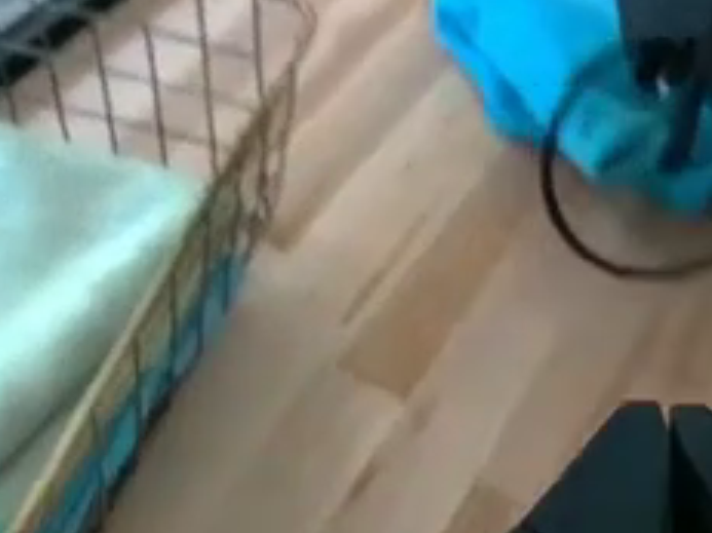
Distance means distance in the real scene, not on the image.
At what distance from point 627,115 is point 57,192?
0.868 feet

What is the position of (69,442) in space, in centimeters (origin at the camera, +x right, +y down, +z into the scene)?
(-7.9, 5.0, 30.9)

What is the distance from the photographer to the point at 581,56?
0.51 meters

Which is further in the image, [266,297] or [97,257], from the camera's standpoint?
[266,297]

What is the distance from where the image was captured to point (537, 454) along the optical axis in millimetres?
428

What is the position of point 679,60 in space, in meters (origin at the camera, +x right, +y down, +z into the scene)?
(0.154, -0.100, 0.461)

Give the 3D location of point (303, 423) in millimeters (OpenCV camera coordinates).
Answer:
(-20, 67, 444)

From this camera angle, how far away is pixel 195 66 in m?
0.58

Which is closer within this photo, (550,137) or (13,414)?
(13,414)

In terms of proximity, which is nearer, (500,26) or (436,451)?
(436,451)

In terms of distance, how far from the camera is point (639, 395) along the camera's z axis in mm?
443

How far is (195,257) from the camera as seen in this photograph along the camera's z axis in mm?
410

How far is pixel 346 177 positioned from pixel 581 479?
0.46 metres

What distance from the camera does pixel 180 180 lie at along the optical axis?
452mm

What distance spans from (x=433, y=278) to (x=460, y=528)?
0.13 metres

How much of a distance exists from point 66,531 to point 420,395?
0.15m

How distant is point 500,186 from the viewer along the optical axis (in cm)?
52.7

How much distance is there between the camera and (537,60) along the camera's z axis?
1.717 ft

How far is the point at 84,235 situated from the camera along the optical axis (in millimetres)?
436

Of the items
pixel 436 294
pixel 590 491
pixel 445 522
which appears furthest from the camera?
pixel 436 294

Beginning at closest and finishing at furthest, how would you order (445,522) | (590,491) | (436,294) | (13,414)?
(590,491)
(13,414)
(445,522)
(436,294)

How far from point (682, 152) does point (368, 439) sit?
206 millimetres

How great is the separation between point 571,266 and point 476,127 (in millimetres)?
107
